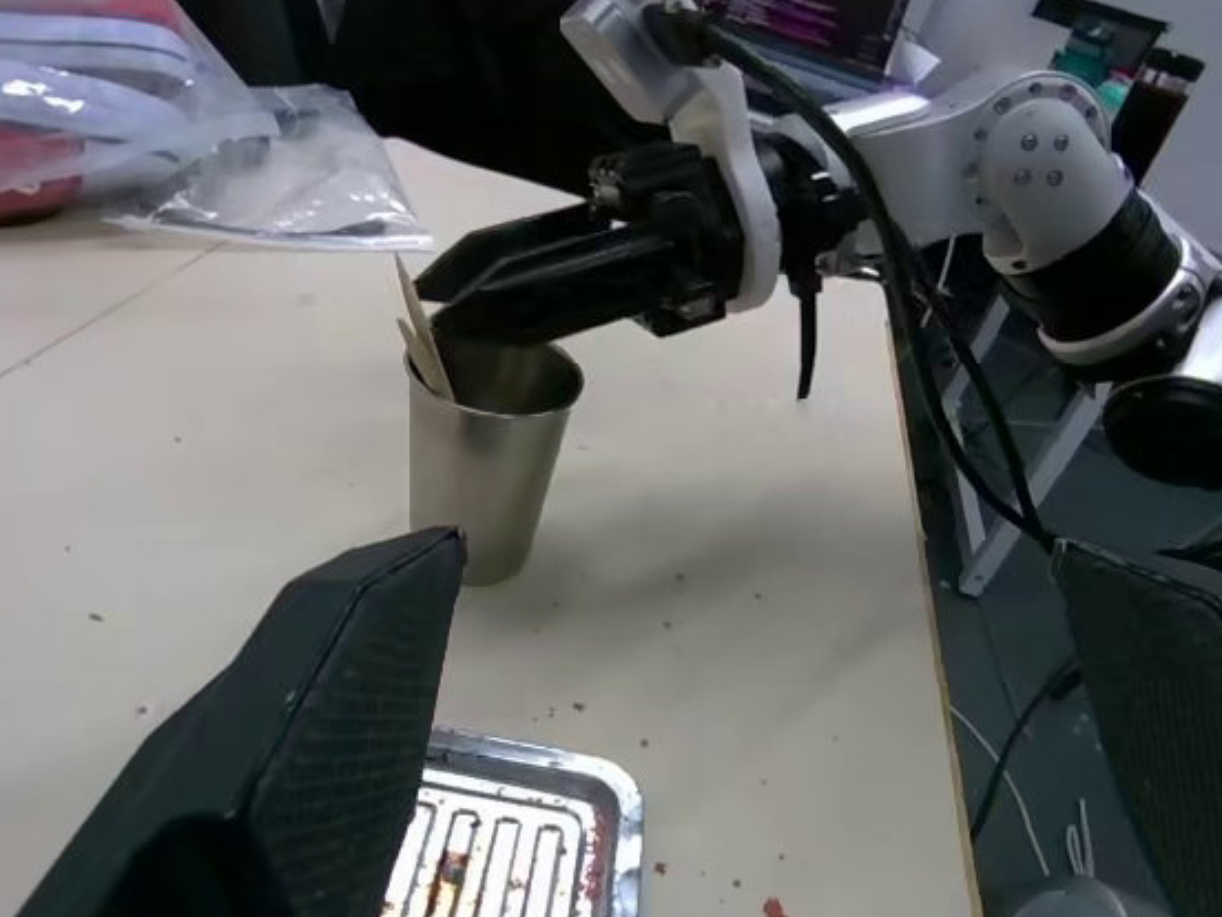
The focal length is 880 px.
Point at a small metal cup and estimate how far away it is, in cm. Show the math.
Position in the image: (488, 444)
Opposite edges: (411, 460), (552, 468)
Size in the image = √((552 - 411)² + (468 - 460)²) = 141 px
Real size ≈ 4.7 cm
Depth = focal length · real size / size in the image = 880 · 4.7 / 141 = 29.3 cm
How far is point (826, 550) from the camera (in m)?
0.39
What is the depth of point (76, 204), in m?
0.46
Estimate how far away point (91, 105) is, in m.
0.43
